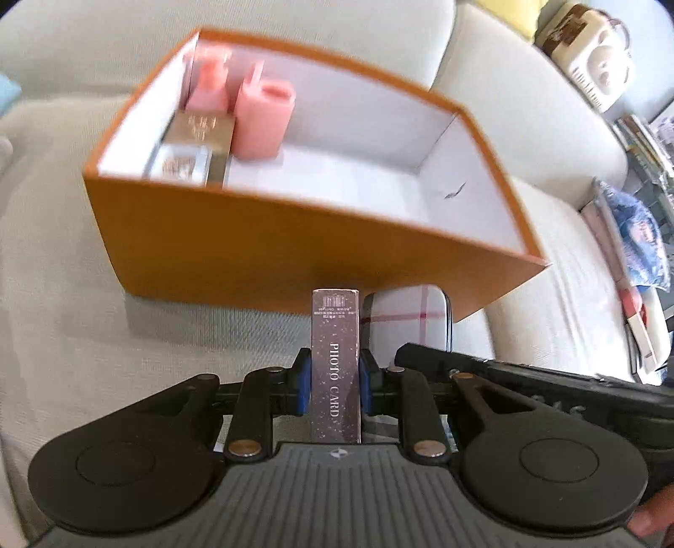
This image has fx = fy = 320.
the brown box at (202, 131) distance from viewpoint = 228 mm.
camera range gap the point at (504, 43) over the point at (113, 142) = 260 mm.
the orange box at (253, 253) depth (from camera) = 166 mm.
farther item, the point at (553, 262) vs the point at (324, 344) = The point at (553, 262).
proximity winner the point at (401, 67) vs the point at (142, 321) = The point at (142, 321).
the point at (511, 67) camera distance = 413 mm.
